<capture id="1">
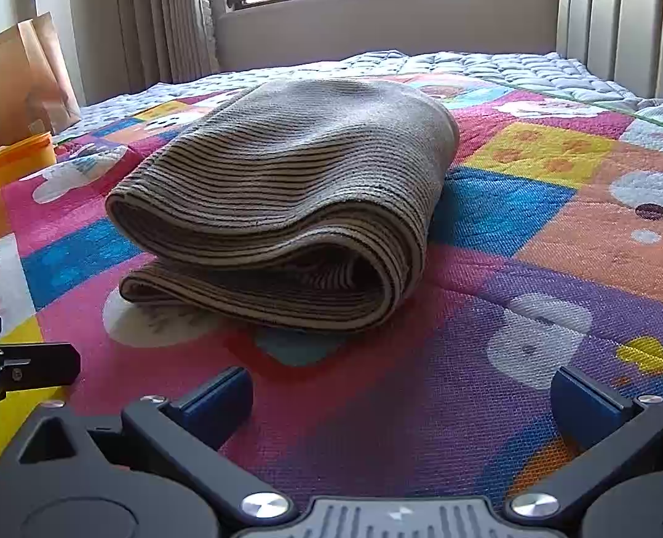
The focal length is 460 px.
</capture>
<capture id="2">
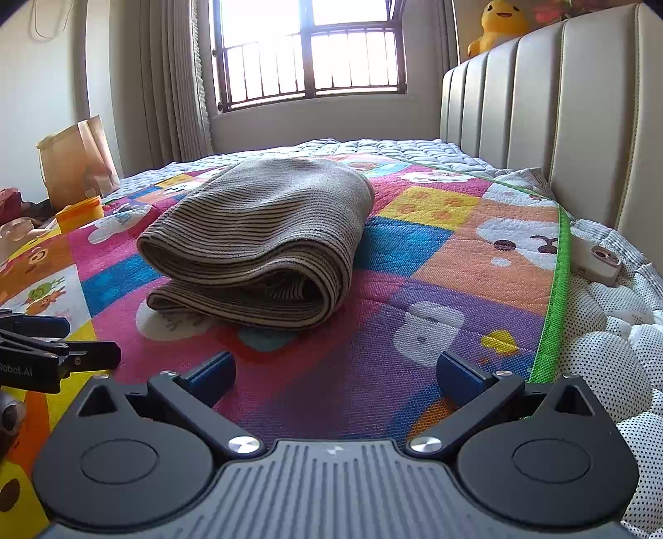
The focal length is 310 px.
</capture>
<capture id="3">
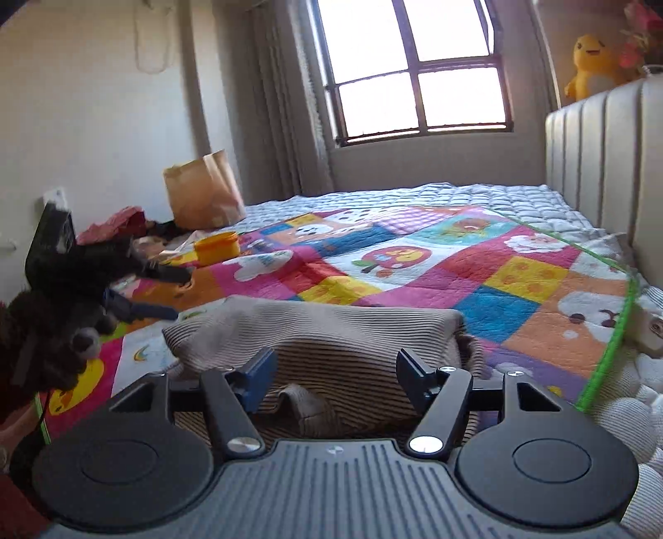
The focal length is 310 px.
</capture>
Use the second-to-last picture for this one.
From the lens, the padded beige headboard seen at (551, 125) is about 0.366 meters away.
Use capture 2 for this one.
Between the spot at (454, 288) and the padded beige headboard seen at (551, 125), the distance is 0.408 meters.
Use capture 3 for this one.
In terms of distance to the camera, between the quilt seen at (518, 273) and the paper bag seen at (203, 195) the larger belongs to the paper bag.
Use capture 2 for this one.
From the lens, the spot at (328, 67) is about 1.838 meters away.
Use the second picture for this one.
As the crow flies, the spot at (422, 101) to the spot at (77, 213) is 2.038 meters.
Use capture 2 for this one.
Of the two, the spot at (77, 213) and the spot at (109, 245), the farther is the spot at (77, 213).
